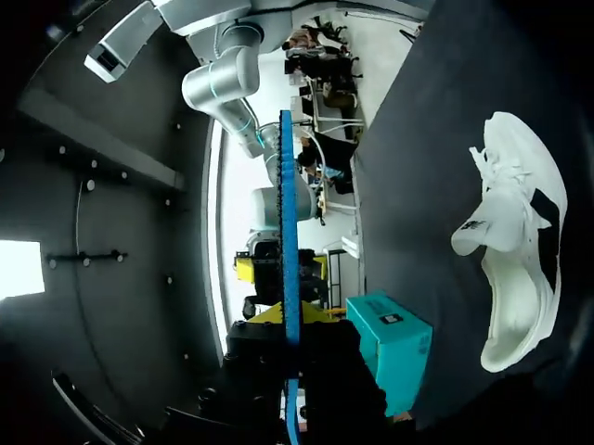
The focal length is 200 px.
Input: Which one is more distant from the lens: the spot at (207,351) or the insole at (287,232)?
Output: spot at (207,351)
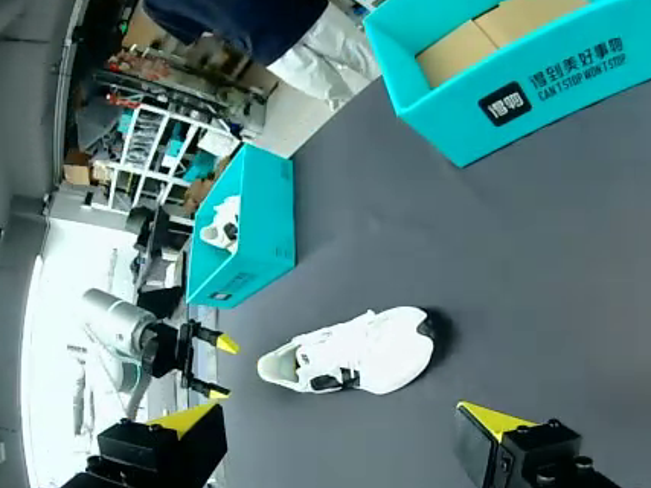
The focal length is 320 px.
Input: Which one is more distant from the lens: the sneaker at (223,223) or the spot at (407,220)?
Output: sneaker at (223,223)
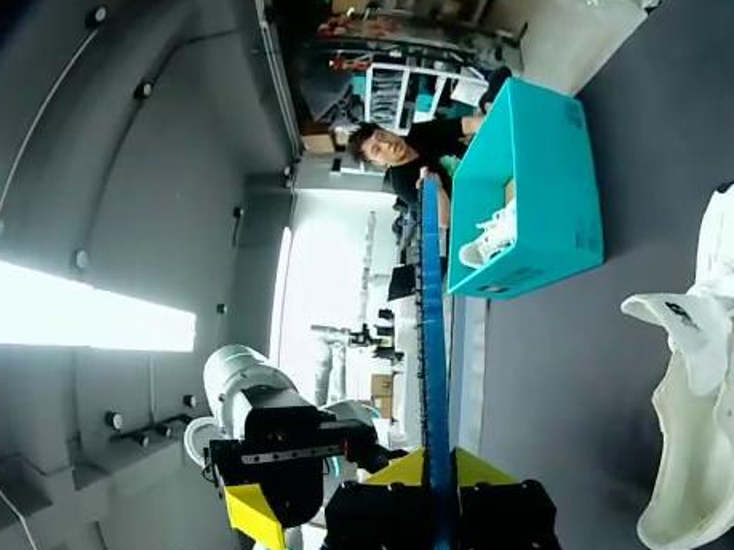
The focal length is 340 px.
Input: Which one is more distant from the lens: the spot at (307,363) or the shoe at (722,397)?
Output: spot at (307,363)
